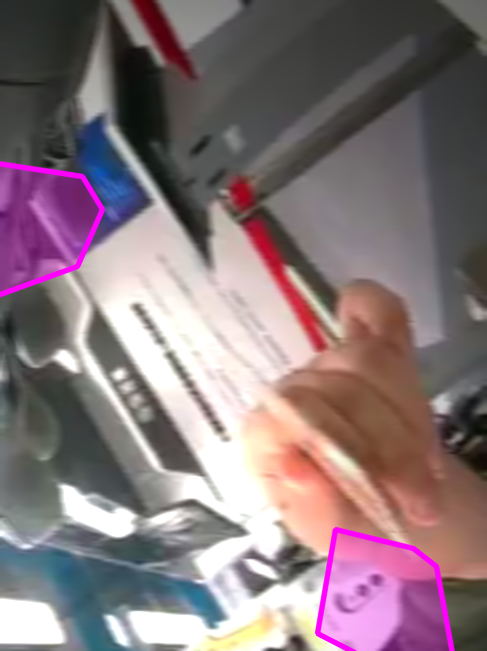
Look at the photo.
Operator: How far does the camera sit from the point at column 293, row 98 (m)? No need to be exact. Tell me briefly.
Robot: Roughly 1.5 m.
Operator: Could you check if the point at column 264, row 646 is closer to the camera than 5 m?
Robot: Yes
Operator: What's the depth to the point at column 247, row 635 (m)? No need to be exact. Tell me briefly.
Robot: The depth is 2.0 m.
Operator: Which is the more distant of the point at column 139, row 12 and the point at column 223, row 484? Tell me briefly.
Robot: The point at column 223, row 484 is the more distant one.
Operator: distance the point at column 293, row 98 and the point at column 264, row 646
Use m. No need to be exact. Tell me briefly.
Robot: Approximately 1.3 m.
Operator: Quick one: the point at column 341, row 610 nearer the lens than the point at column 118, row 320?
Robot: Yes
